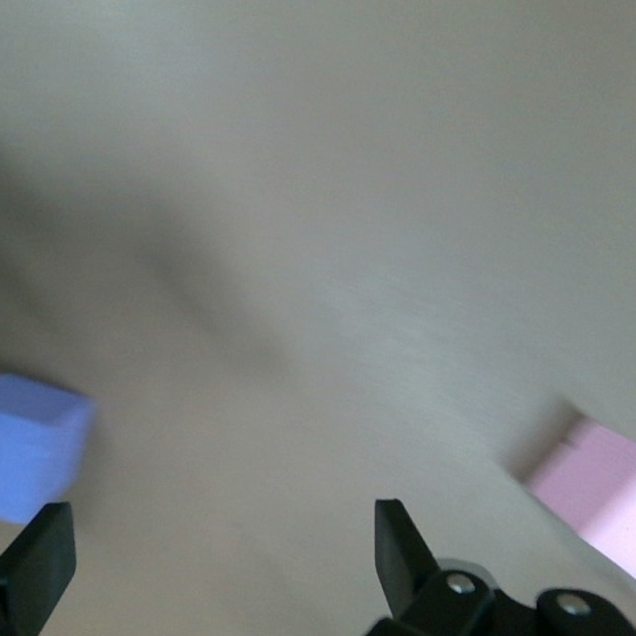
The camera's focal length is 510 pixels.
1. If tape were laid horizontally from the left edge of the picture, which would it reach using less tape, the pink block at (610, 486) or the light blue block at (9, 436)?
The light blue block
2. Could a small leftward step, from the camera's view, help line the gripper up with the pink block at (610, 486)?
No
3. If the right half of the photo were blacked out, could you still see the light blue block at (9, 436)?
Yes
